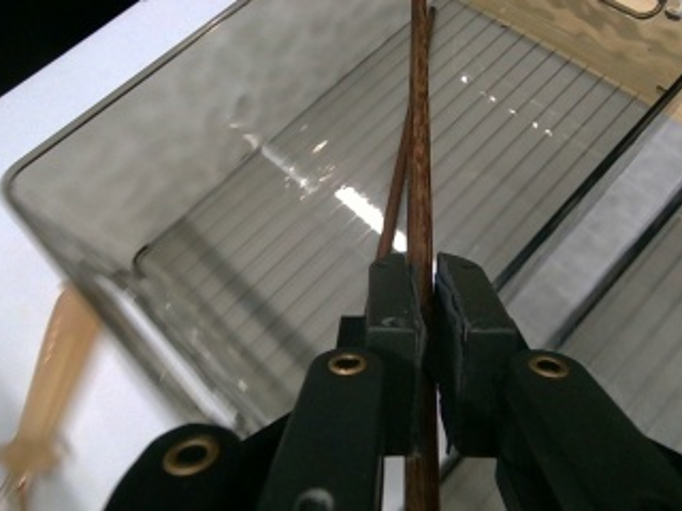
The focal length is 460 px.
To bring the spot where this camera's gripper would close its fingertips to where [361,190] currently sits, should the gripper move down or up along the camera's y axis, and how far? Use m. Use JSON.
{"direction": "up", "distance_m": 0.039}

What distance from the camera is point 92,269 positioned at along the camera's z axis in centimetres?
18.1

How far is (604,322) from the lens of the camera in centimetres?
18.8

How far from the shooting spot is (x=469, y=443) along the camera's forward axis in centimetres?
7.4

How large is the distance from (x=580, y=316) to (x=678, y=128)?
0.11m

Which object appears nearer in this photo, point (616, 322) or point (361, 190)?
point (616, 322)

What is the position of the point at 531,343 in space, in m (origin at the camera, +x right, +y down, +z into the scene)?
(0.080, 0.037, 0.189)

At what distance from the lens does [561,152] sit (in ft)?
0.73

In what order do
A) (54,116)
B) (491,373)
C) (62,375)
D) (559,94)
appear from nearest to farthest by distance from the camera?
(491,373) < (62,375) < (559,94) < (54,116)

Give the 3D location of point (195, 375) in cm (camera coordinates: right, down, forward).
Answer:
(-6.5, 5.4, 21.2)

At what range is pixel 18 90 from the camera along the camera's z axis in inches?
11.97

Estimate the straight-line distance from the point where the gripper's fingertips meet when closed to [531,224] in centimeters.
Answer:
12.4

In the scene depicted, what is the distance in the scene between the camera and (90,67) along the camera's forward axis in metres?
0.30

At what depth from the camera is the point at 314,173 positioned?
0.24 m

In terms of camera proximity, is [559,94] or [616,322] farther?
[559,94]

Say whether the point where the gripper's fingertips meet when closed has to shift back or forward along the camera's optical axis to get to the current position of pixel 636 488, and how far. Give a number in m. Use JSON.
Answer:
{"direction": "back", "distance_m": 0.066}

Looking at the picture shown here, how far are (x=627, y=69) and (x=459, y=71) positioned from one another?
0.285 ft

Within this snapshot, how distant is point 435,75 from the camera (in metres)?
0.26

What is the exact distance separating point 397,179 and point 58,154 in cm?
14.2

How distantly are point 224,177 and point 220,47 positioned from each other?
0.07 m

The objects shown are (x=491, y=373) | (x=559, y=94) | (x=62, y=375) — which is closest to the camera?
(x=491, y=373)

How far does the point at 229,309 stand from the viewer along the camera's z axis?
221 millimetres

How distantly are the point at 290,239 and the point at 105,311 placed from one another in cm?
9.6

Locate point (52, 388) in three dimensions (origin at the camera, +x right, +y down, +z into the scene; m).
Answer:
(-0.125, 0.058, 0.210)

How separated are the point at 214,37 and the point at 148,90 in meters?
0.04

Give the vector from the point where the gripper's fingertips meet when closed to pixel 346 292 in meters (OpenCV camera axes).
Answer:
(-0.014, 0.011, 0.101)
